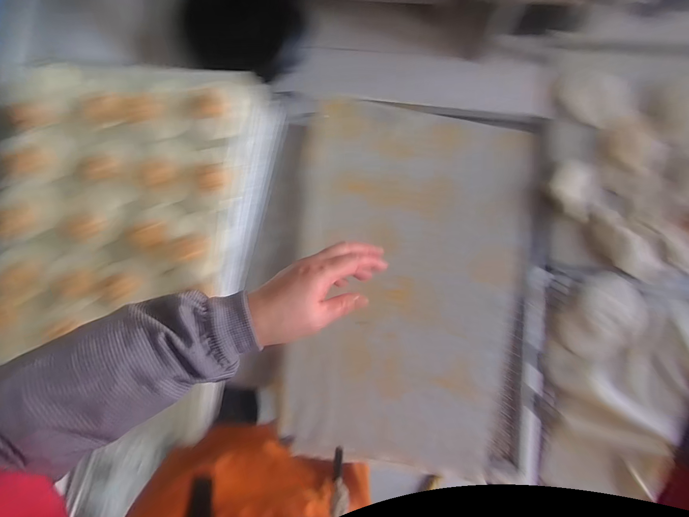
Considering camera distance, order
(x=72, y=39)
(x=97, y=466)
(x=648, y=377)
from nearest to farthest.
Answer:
(x=648, y=377)
(x=72, y=39)
(x=97, y=466)

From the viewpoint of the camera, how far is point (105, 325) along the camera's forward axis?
0.242 meters

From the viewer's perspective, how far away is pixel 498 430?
488 millimetres

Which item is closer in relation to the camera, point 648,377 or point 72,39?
point 648,377

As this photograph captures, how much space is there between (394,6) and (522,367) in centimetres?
157.5

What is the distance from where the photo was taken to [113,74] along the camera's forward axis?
52.0 centimetres

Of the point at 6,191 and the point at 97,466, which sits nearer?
the point at 6,191

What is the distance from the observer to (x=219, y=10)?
810mm

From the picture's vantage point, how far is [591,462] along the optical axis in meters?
0.468

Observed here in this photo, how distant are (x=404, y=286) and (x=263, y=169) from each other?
324 millimetres

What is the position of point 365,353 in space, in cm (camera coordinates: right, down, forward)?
(3.6, 16.5, 52.9)

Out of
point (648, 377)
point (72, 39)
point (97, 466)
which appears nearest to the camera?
point (648, 377)

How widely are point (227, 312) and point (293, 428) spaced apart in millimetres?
342

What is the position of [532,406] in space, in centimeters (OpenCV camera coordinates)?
(30.3, 23.8, 49.2)

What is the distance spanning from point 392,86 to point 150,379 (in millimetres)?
842

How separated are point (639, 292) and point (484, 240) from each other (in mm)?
245

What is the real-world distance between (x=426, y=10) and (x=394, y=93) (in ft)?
2.755

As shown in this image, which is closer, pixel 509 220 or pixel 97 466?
pixel 509 220

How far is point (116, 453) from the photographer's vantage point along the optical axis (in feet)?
4.378

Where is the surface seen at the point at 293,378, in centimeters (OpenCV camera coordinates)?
(-8.7, 20.6, 52.3)

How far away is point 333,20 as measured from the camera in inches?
59.51

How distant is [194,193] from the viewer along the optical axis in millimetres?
492

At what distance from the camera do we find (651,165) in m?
0.508
